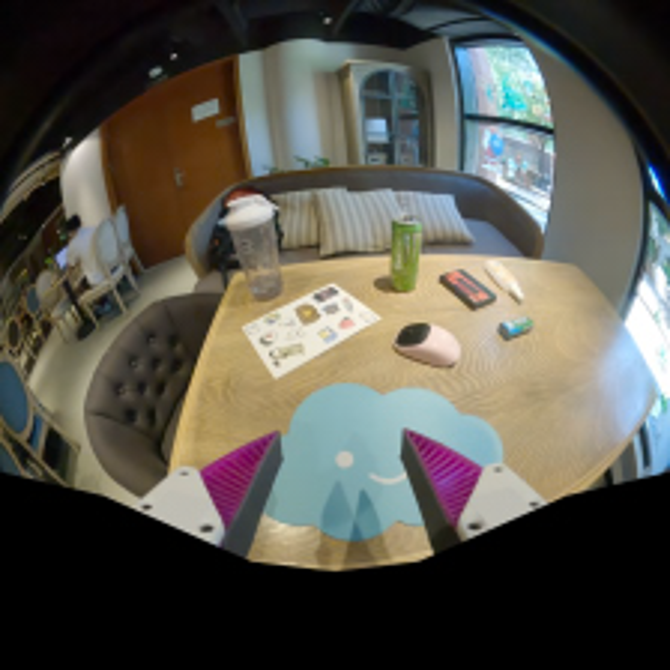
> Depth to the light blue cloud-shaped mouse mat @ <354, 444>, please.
30.0 centimetres
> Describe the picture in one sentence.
A fisheye view shows an open gripper over a table with a blue cloud-shaped mat, a pink mouse, a sticker sheet, a green can, a clear lidded cup and a few small items, with a cushioned sofa behind.
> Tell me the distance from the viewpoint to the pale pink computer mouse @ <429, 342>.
37.3 centimetres
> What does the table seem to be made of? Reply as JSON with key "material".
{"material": "wood"}
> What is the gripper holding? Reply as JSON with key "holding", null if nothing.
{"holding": null}
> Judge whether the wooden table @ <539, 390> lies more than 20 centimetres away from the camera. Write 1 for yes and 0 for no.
1
